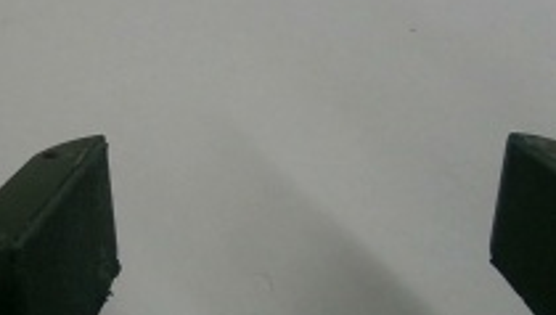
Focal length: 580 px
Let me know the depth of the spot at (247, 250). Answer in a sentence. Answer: The range from the camera to the spot at (247, 250) is 15 cm.
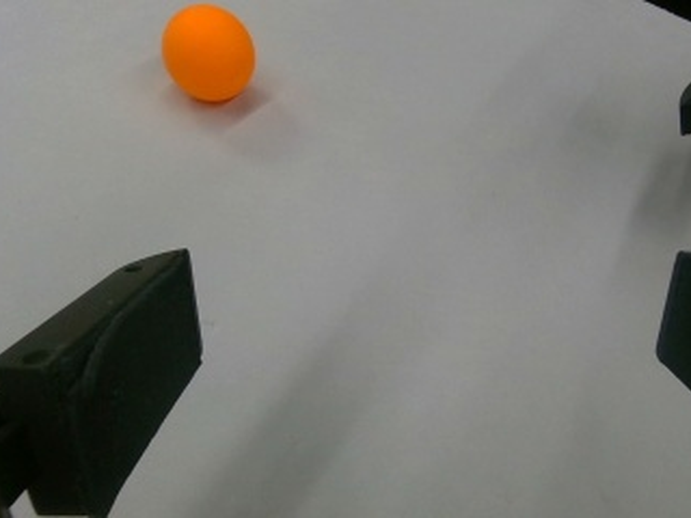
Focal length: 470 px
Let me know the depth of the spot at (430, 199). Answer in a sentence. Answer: The range from the camera to the spot at (430, 199) is 21 cm.
